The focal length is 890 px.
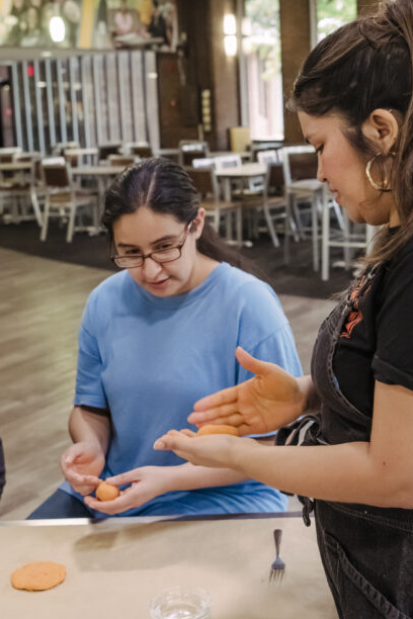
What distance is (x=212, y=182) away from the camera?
320 inches

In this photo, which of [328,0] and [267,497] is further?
[328,0]

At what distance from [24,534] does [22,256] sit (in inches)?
307

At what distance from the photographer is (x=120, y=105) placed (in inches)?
597

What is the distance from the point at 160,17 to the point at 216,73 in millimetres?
1146

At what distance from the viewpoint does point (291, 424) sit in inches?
53.1

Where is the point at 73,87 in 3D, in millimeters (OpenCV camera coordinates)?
(-2362, -3950, 15757)

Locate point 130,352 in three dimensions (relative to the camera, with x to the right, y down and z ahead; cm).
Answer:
(-16, 9, 187)

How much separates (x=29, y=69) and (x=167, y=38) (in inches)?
186

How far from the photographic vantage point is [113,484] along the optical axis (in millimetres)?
1558

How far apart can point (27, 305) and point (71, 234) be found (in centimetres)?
344

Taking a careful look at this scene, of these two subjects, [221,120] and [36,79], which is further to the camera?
[36,79]

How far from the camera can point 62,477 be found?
11.4 ft

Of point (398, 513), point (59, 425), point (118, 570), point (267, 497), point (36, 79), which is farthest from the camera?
point (36, 79)

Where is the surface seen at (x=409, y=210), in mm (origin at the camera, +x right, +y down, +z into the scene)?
(227, -110, 980)

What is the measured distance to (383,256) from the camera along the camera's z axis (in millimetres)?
1008

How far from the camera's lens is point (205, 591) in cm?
122

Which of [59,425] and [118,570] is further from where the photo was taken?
[59,425]

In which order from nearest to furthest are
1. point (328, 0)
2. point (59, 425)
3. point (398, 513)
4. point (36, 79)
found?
point (398, 513) → point (59, 425) → point (328, 0) → point (36, 79)

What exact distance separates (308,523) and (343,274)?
6263 millimetres

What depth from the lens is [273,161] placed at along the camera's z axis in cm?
957

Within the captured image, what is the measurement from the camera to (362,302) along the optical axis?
1028 mm

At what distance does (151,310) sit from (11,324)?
4393 millimetres
